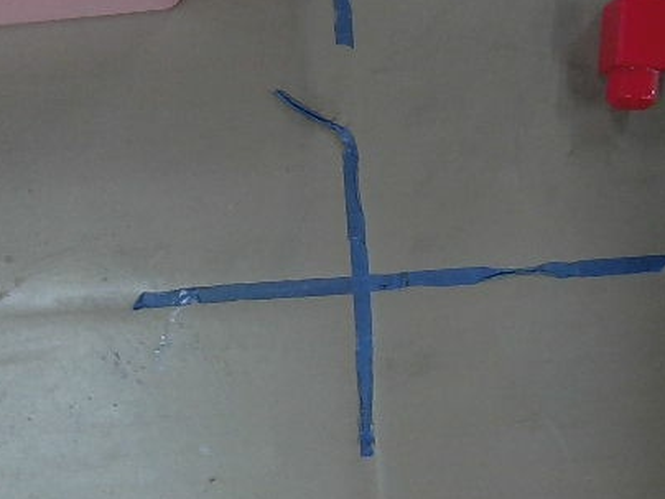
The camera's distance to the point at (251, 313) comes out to 0.443 m.
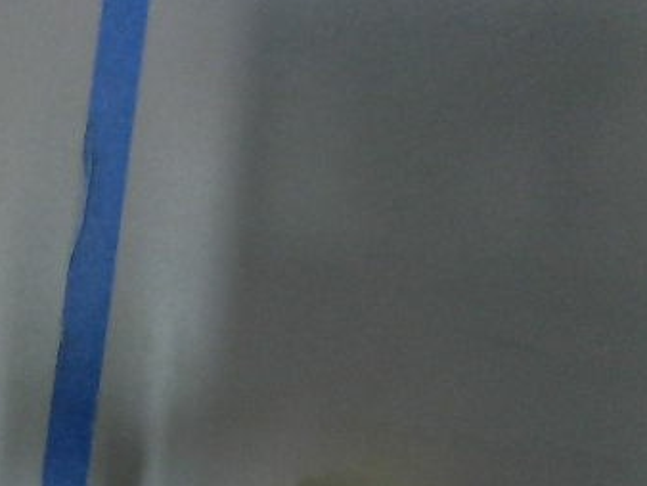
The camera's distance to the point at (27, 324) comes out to 0.191 m.
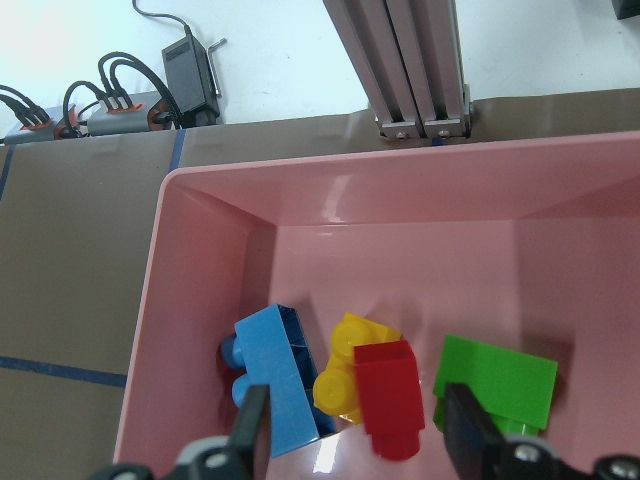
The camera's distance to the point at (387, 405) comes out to 0.233 m.
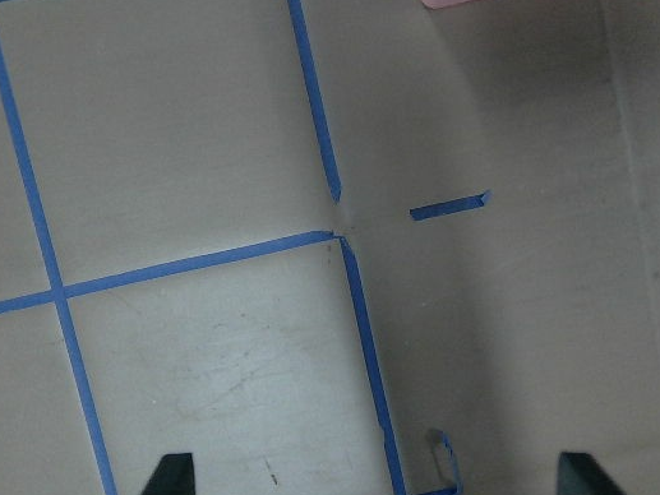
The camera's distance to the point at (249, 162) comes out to 0.478 m.
